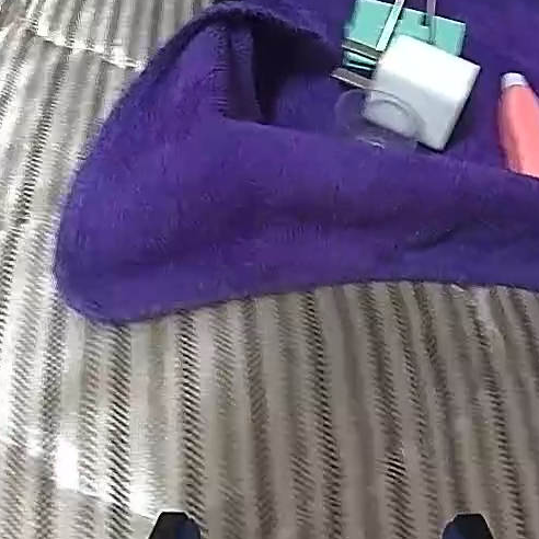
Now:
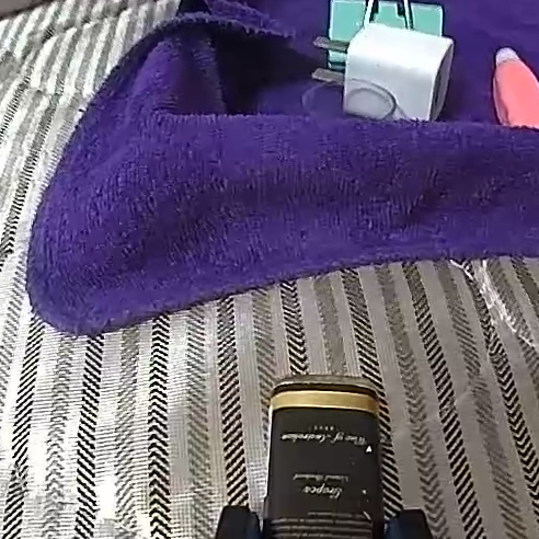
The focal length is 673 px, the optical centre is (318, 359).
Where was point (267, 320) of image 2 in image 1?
[289, 327]
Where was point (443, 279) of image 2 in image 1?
[447, 303]
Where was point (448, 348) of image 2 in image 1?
[451, 371]
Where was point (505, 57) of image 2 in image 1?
[514, 81]
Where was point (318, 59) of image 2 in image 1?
[340, 58]
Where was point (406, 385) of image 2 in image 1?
[414, 404]
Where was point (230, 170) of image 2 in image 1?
[278, 184]
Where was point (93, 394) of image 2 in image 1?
[121, 387]
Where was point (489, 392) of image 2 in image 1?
[484, 417]
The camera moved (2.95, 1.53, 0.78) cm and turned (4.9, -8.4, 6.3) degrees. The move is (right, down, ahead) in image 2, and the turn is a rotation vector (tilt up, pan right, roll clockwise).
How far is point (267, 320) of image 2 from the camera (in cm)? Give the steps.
Same point in image 1: (289, 327)
Lens distortion: small
With the camera's turn undone = (289, 327) rotated by (-4.9, 8.4, -6.3) degrees = (388, 383)
Parallax in x = 388 - 267 = 121 px
Pixels from centre = 388 - 318 = 70 px
Depth = (focal length * move right - pixels from centre * move ahead) / parallax = (673 * 2.95 - 70 * 0.78) / 121 = (1985.35 - 54.6) / 121 = 1930.75 / 121 = 16.0 cm
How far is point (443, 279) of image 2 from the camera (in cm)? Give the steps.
Same point in image 1: (447, 303)
Lens distortion: small
With the camera's turn undone = (447, 303) rotated by (-4.9, 8.4, -6.3) degrees = (548, 340)
Parallax in x = 548 - 443 = 105 px
Pixels from centre = 548 - 318 = 230 px
Depth = (focal length * move right - pixels from centre * move ahead) / parallax = (673 * 2.95 - 230 * 0.78) / 105 = (1985.35 - 179.4) / 105 = 1805.95 / 105 = 17.2 cm
